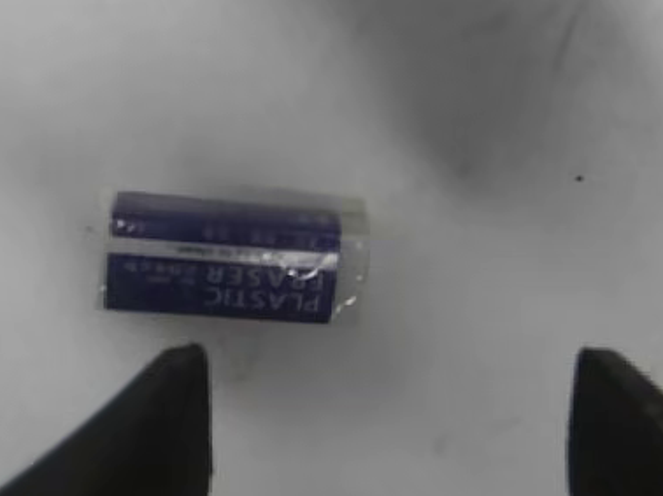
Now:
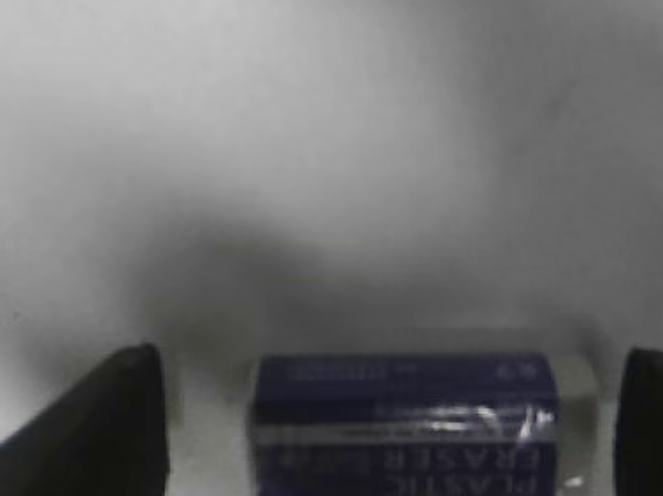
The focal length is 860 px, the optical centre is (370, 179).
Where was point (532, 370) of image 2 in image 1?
[325, 220]
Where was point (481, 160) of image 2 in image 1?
[304, 56]
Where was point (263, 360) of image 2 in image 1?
[119, 192]
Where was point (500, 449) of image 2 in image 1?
[295, 273]
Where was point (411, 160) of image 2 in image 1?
[252, 49]
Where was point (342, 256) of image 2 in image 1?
[192, 118]
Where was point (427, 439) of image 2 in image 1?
[241, 260]
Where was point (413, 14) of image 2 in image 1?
out of view
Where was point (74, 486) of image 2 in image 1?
on the gripper
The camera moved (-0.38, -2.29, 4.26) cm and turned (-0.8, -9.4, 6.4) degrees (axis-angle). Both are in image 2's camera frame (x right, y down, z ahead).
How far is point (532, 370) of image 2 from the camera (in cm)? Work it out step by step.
Same point in image 1: (325, 220)
Lens distortion: small
Without the rotation = (325, 220) rotated by (0.8, 9.4, -6.4) degrees = (470, 205)
Shift in y = 205 - 370 = -165 px
Pixels from centre = 205 - 179 = 26 px
Depth = (focal length * move down - pixels from centre * move ahead) / shift = (860 * (-2.29) - 26 * 4.26) / (-165) = (-1969.4 - 110.76) / (-165) = -2080.16 / (-165) = 12.6 cm
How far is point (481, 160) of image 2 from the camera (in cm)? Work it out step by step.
Same point in image 1: (304, 56)
Lens distortion: small
Without the rotation = (304, 56) rotated by (0.8, 9.4, -6.4) degrees = (431, 44)
Shift in y = 44 - 160 = -116 px
Pixels from centre = 44 - 179 = -135 px
Depth = (focal length * move down - pixels from centre * move ahead) / shift = (860 * (-2.29) - (-135) * 4.26) / (-116) = (-1969.4 - (-575.1)) / (-116) = -1394.3 / (-116) = 12.0 cm
